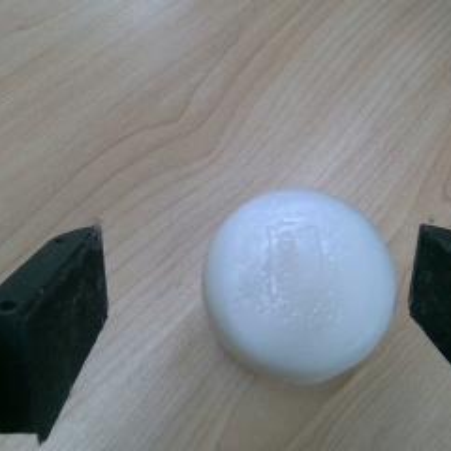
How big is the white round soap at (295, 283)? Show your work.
Real size ≈ 6.1 cm
Endpoints: (207, 251), (389, 318)
Size in pixels = sqrt((389 - 207)^2 + (318 - 251)^2) = 194 px
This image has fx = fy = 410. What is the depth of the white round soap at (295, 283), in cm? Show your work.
Depth = focal length * real size / size in pixels = 410 * 6.1 / 194 = 12.9 cm
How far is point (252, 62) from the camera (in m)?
0.208
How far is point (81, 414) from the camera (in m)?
0.152
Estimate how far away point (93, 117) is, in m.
0.201
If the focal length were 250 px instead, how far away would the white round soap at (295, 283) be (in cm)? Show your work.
Depth = focal length * real size / size in pixels = 250 * 6.1 / 194 = 7.9 cm
